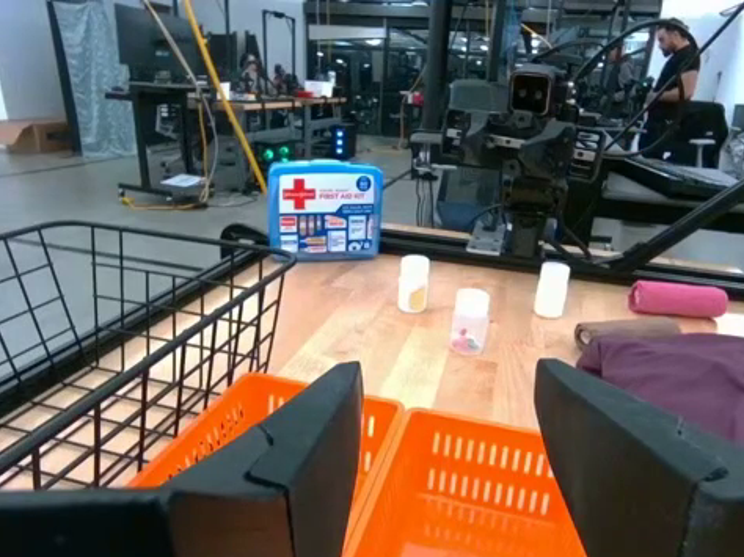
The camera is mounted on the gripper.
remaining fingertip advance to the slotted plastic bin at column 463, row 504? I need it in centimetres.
about 15.5 centimetres
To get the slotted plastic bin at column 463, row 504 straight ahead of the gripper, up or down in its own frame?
down
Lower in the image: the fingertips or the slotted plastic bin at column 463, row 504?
the slotted plastic bin at column 463, row 504
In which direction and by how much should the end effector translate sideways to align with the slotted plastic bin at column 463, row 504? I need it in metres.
0.027 metres right
